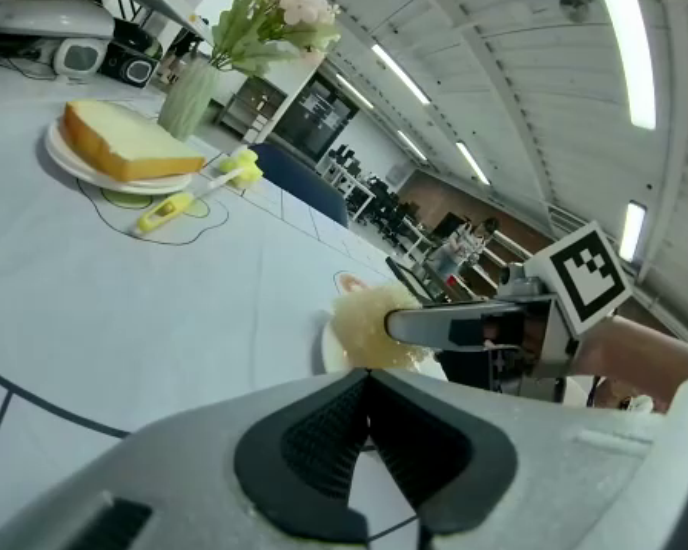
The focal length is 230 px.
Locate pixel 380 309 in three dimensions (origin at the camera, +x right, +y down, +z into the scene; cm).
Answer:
(3.1, 3.1, 20.1)

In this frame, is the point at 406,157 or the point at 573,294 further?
the point at 406,157

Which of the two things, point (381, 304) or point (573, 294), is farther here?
point (381, 304)

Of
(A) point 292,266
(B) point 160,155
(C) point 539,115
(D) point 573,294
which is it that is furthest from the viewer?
(C) point 539,115

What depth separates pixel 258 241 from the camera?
0.824ft

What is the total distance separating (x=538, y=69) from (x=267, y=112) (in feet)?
14.20

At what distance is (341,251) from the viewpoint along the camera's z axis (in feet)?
1.34

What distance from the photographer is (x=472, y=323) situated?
0.15 m

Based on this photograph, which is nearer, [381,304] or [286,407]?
[286,407]

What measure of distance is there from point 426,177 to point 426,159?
38.8cm

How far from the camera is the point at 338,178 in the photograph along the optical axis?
4.49 m

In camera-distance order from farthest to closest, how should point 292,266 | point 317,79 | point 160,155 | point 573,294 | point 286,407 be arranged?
point 317,79 > point 292,266 > point 160,155 > point 573,294 > point 286,407

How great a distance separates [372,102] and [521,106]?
9.501 ft

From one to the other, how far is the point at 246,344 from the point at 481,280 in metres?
4.07

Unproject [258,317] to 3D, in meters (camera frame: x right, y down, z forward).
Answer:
(-0.064, 0.032, 0.171)

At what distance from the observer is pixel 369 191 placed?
4053 mm

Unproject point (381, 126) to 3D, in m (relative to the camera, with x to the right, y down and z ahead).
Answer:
(0.707, -2.948, 4.036)

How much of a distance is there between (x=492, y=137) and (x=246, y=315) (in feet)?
13.83

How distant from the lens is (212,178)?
0.29m

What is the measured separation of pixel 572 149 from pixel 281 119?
15.965 ft

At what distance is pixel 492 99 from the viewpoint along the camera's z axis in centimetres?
215.0

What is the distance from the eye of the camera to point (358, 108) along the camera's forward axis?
3.94 m

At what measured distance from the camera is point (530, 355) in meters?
0.14
